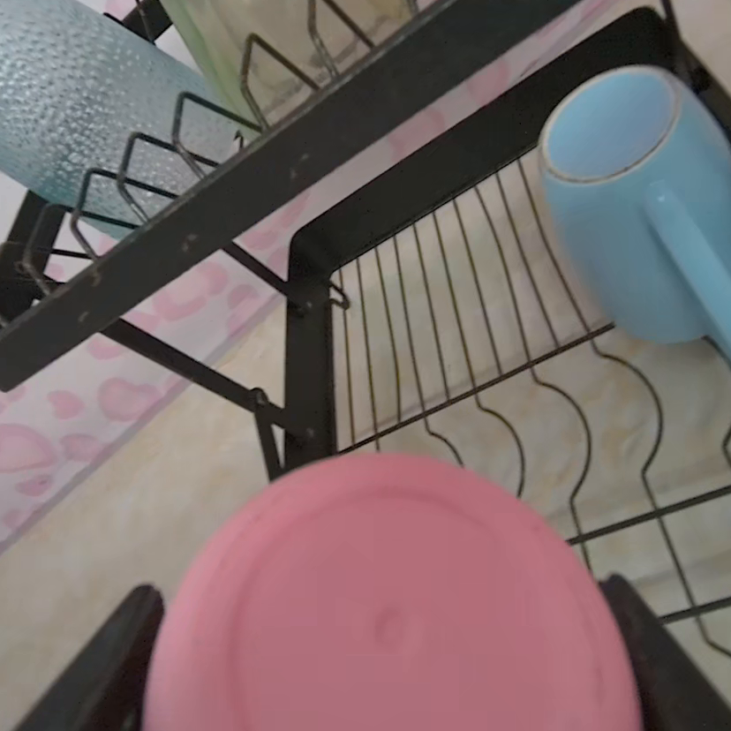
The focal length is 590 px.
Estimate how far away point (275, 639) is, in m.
0.072
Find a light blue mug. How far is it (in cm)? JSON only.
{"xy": [648, 197], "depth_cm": 22.9}
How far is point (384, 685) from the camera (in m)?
0.068
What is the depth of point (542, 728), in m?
0.065
